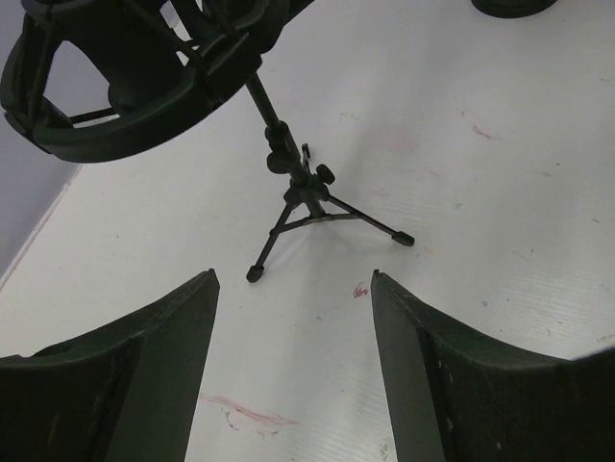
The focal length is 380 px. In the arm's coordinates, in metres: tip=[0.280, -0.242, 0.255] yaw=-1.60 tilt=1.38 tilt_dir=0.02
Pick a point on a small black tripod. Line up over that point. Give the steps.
Small black tripod: pixel (308, 190)
Where the gripper would land: (371, 373)
Gap right in the picture ≈ -0.034 m
Gap up in the picture ≈ 0.151 m
Picture right, in the arm's axes = (cos(yaw), sin(yaw)) = (cos(-1.60), sin(-1.60)) = (-0.029, -1.000)
Picture up, in the arm's axes = (-sin(yaw), cos(yaw)) = (1.000, -0.029)
Move = gap right * picture right + gap up * picture up = -0.034 * (-0.029, -1.000) + 0.151 * (1.000, -0.029) = (0.152, 0.030) m
New position = tip + move = (0.280, -0.242) + (0.152, 0.030) = (0.432, -0.212) m
Length of the move = sqrt(0.152^2 + 0.030^2) = 0.155 m
Lined up before moving (within 0.02 m)? 0.155 >= 0.02, so no
